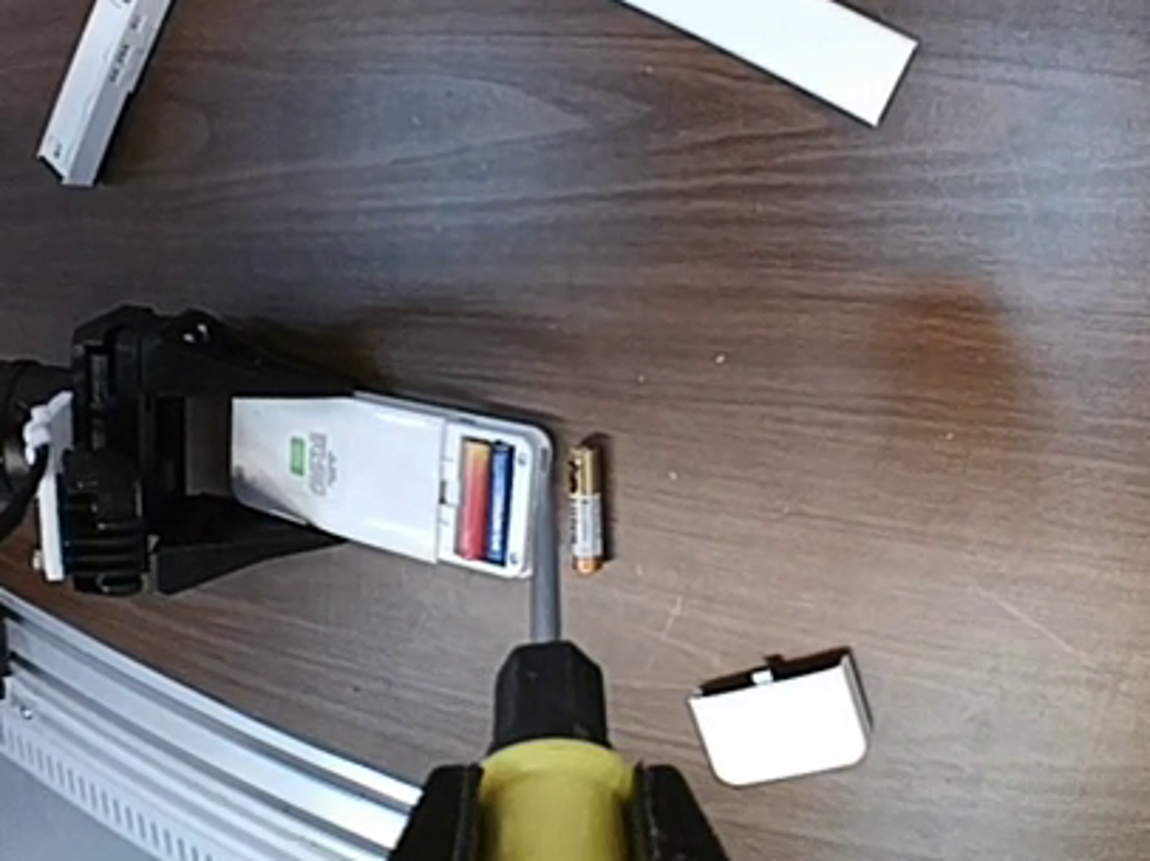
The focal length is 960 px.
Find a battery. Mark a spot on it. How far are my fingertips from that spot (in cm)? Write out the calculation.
Where the fingertips would meet: at (555, 811), depth ~ 9.2 cm
Battery: at (587, 460), depth ~ 31.8 cm
Forward = object depth - fingertip depth = 31.8 - 9.2 = 22.6 cm
Right of the fingertips ~ 1.4 cm
Down from the fingertips ~ 0.0 cm
Total distance = sqrt(forward**2 + right**2 + down**2) = sqrt(22.6**2 + 1.4**2 + 0.0**2) = 22.6 cm
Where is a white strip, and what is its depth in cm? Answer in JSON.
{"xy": [800, 35], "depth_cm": 28.3}
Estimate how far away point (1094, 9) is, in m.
0.243
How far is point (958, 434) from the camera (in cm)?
26.9
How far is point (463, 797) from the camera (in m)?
0.082
